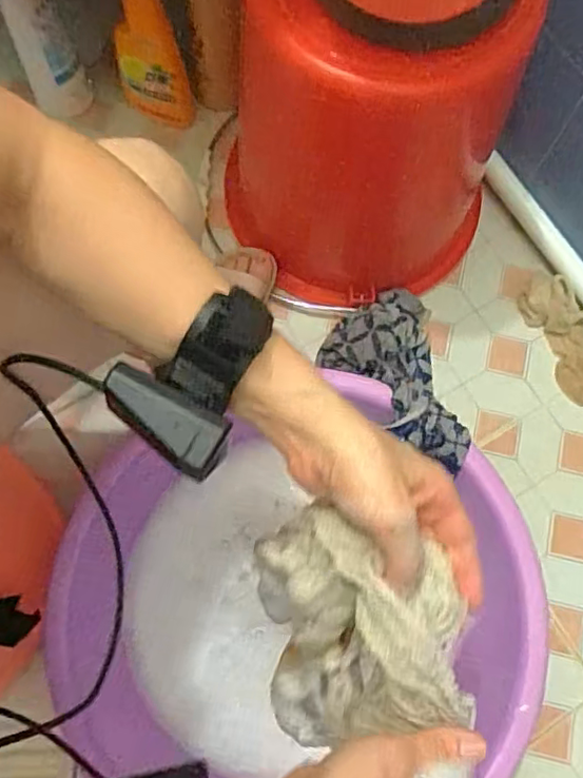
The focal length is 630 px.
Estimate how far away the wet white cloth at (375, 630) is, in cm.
36.9
